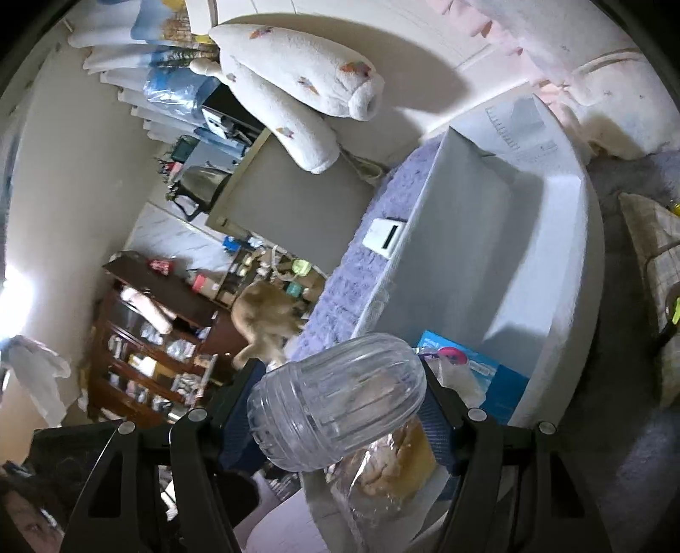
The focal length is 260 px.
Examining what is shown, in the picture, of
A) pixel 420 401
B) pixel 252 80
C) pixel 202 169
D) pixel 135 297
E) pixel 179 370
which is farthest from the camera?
pixel 179 370

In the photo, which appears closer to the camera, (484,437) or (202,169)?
(484,437)

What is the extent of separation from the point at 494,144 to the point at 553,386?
206 millimetres

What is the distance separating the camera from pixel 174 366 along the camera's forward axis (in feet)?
7.368

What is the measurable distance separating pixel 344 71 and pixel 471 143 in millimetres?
246

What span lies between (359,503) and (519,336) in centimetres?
16.9

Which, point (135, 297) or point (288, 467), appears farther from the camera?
point (135, 297)

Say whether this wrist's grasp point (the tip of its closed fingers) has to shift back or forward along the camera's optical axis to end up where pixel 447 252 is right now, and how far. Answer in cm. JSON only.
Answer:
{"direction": "forward", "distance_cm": 8.9}

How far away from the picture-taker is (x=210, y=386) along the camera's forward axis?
210.3 cm

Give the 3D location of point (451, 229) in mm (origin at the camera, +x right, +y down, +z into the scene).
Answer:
(102, -60, 214)

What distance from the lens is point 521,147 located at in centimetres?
15.4

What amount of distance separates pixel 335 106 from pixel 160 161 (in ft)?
6.242

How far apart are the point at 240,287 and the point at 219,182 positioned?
1.931 m

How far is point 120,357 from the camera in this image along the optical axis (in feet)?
6.804

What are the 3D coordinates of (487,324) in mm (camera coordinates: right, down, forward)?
(136, 26, 208)

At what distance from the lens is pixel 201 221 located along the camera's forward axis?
7.759ft

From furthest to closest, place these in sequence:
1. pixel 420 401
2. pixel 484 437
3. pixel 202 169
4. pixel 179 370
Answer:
pixel 179 370 → pixel 202 169 → pixel 420 401 → pixel 484 437

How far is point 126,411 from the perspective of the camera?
211.9 centimetres

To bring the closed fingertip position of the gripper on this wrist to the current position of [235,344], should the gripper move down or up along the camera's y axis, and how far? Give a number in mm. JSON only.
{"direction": "down", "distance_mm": 428}

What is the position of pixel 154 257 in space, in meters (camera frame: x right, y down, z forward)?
(-1.984, -0.421, 2.307)

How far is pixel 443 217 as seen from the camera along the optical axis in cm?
21.0

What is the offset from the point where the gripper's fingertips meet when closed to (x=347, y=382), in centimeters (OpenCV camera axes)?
(0.2, -0.6, -3.9)

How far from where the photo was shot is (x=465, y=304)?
0.763ft

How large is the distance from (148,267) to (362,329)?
2685 mm

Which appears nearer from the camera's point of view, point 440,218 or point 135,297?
point 440,218

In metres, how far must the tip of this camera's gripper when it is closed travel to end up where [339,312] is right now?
0.385

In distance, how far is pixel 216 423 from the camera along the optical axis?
69 millimetres
